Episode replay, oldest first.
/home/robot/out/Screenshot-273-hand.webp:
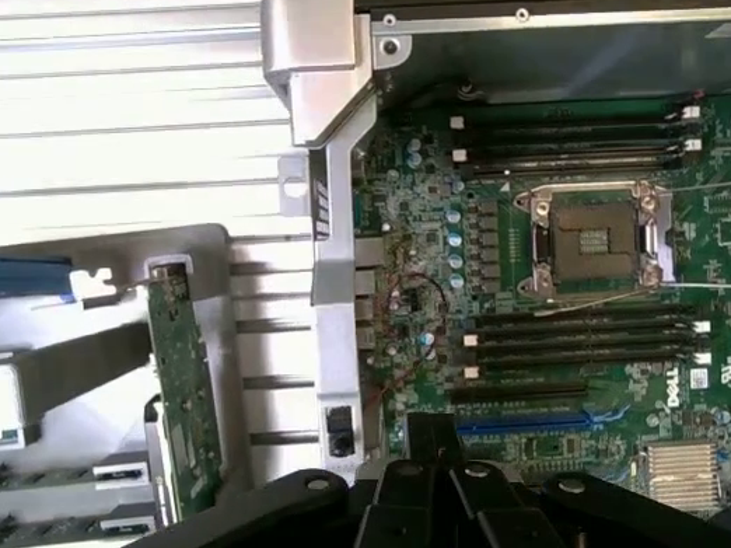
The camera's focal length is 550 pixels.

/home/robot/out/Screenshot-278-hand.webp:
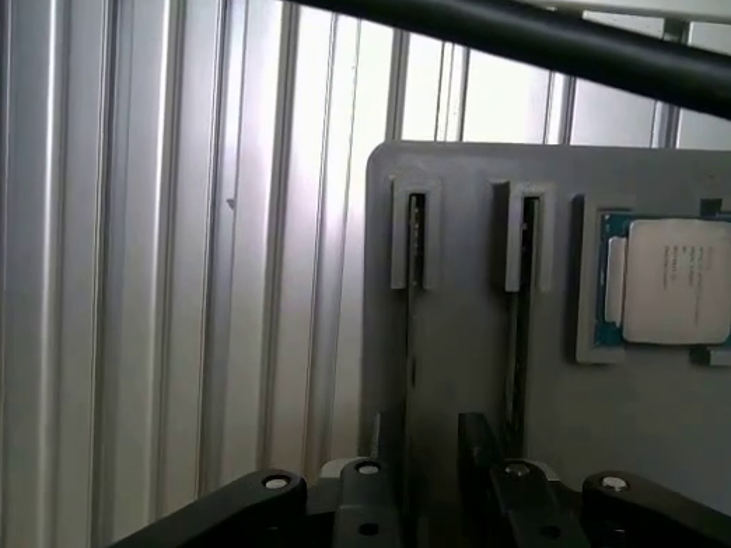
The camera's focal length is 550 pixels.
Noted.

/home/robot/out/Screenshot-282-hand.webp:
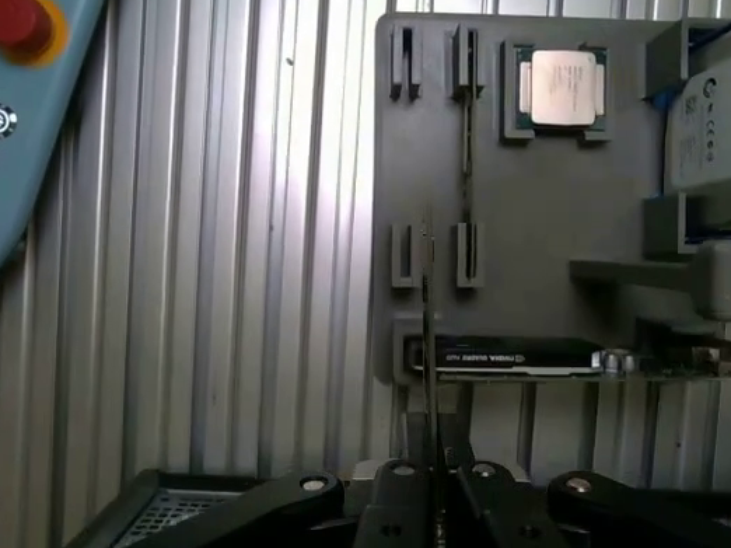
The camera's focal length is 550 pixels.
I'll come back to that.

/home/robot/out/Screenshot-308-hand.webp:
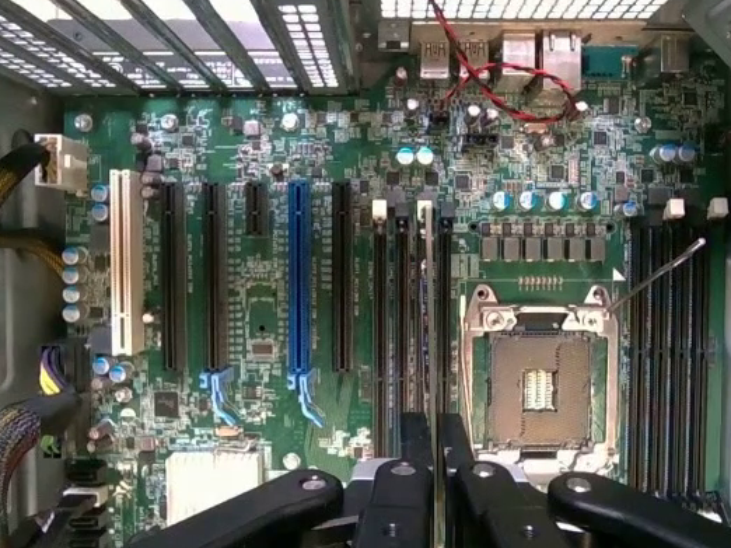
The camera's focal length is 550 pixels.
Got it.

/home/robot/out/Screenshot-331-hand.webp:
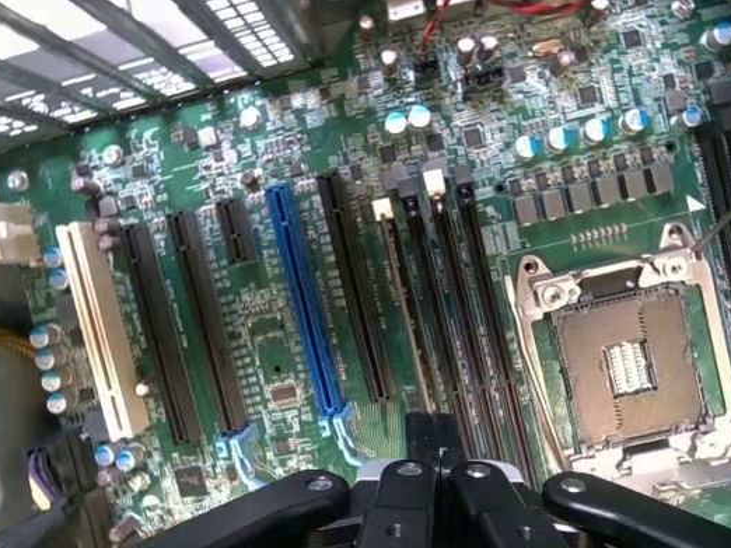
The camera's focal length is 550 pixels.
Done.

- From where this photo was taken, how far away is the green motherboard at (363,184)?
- It's roughly 21.5 cm from the lens.
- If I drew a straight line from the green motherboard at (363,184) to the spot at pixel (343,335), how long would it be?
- 6.0 cm or so.
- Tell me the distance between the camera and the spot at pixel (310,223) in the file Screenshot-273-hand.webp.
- Estimated at 38.1 cm.
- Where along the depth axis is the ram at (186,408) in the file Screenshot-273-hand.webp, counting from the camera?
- It's about 32.6 cm away.
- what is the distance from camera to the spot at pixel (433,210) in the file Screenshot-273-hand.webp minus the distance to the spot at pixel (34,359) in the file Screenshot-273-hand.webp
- by 10.1 cm
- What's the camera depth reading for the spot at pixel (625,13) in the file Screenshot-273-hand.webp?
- It's roughly 20.8 cm from the lens.
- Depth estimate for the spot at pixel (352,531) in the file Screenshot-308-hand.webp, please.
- That's 10.2 cm.
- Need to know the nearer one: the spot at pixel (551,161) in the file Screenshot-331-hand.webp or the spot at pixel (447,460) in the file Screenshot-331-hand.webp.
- That would be the spot at pixel (447,460) in the file Screenshot-331-hand.webp.
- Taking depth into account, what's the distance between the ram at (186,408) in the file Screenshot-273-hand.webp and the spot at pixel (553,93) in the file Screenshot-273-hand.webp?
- Estimated: 29.5 cm.
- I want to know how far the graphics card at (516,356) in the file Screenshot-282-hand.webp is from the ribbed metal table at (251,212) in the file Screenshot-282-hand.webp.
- Roughly 17.3 cm.
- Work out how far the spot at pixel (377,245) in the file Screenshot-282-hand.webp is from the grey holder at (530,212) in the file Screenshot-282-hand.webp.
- The distance is about 9.2 cm.
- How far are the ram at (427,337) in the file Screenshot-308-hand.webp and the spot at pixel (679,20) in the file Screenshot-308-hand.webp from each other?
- 17.4 cm
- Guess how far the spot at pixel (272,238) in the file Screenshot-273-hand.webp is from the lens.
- Roughly 38.3 cm from the viewpoint.
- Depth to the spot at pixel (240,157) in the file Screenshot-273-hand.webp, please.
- It's 38.2 cm away.
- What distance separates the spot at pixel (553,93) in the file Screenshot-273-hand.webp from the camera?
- The camera is 34.2 cm from the spot at pixel (553,93) in the file Screenshot-273-hand.webp.
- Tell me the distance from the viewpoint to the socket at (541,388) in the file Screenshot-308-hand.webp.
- It's about 26.5 cm away.
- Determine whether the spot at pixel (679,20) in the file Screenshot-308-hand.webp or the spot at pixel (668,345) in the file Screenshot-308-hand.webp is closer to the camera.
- It's the spot at pixel (679,20) in the file Screenshot-308-hand.webp.
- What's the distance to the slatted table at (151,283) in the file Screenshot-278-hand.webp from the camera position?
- It's roughly 20.6 cm from the lens.
